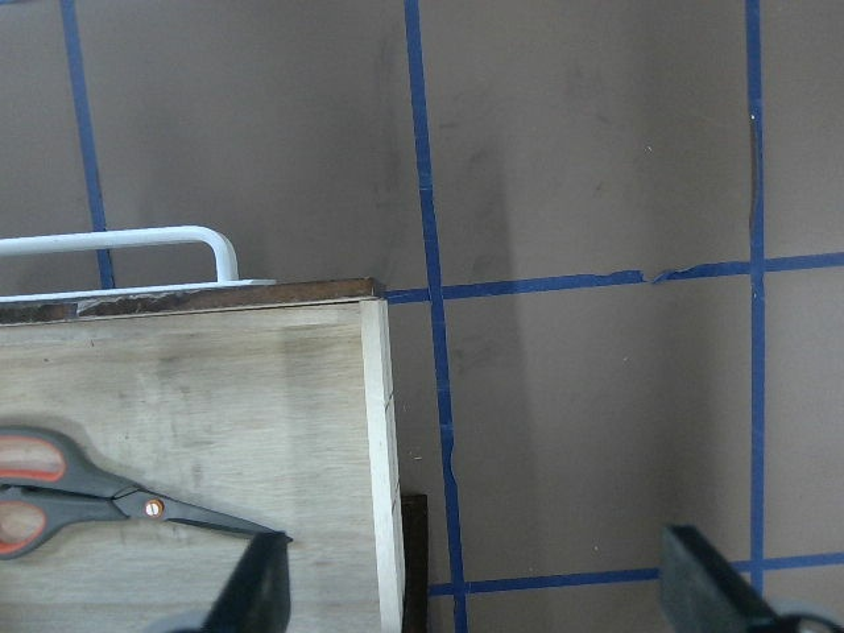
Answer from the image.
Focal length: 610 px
In the left-right direction, the scissors are displaced from the claw by 0.22 metres left.
The forward distance from the fingertips along the gripper's axis to the scissors is 0.18 metres.
